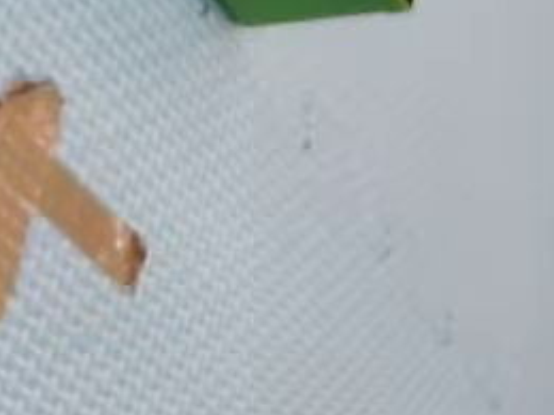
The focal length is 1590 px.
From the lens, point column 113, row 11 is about 39.3 centimetres away.
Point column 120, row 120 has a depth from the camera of 39.3 centimetres.
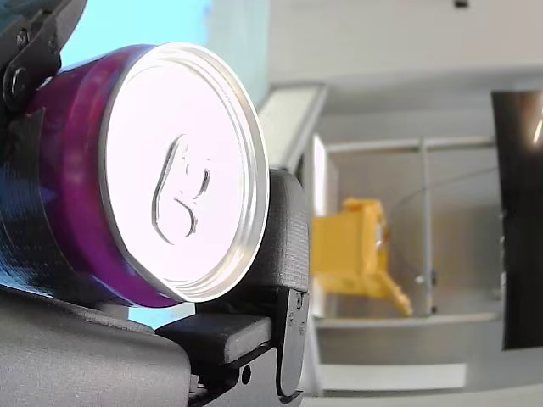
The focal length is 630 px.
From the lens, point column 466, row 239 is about 184.2 centimetres away.
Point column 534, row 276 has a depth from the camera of 165.1 centimetres.
